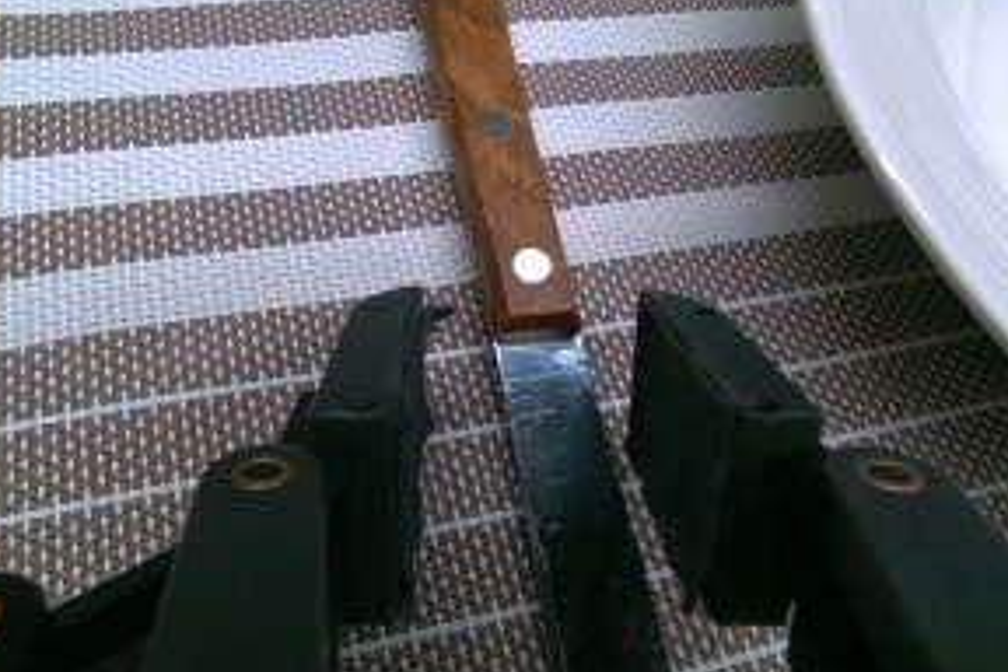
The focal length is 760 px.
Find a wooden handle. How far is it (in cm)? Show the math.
Location: (481, 92)
Edge pixels: (448, 126), (526, 109)
Apparent size = √((526 - 448)² + (126 - 109)²) = 80 px
Physical size ≈ 1.4 cm
Distance from the camera = focal length · physical size / apparent size = 760 · 1.4 / 80 = 13.3 cm
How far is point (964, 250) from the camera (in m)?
0.094
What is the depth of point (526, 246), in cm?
10.2
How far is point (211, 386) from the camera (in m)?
0.109
